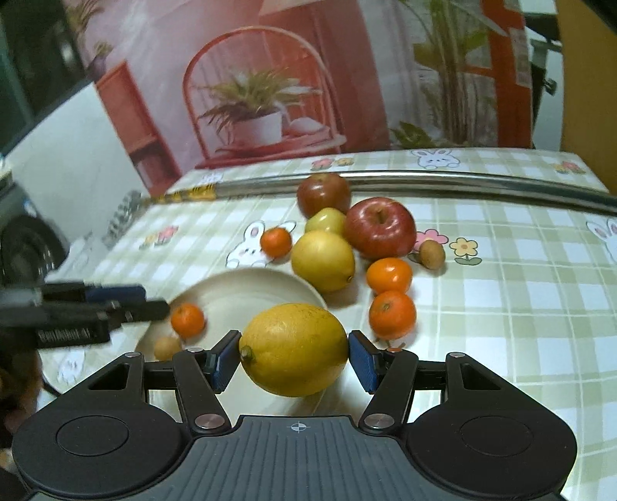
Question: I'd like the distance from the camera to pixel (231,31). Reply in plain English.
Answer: I'd say 50.7 centimetres.

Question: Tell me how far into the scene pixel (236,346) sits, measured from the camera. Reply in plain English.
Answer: 13.2 centimetres.

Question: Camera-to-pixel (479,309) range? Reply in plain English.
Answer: 21.1 centimetres, roughly.

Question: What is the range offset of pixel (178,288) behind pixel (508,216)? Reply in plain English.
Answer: Pixel (178,288) is farther by 7.9 centimetres.

